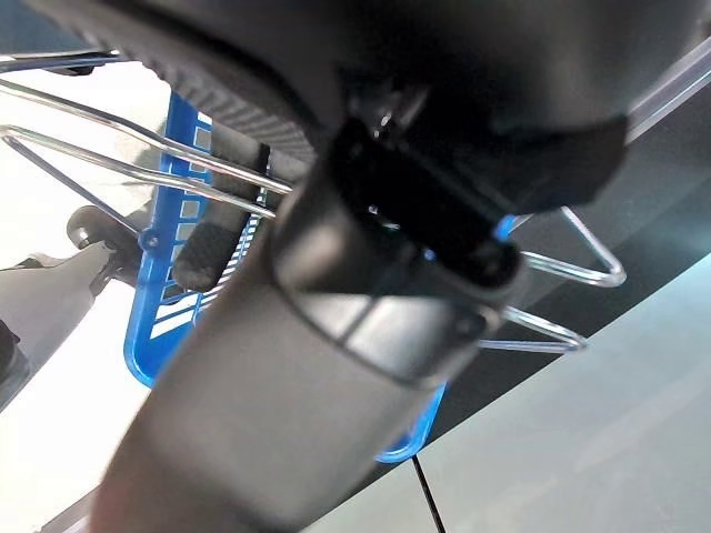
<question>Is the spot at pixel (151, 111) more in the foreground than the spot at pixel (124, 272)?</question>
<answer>Yes</answer>
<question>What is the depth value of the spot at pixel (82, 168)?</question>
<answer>394 mm</answer>
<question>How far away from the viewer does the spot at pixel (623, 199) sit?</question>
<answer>422 mm</answer>
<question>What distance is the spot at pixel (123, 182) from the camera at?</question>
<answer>410 mm</answer>
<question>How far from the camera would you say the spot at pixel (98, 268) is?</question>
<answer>426 mm</answer>
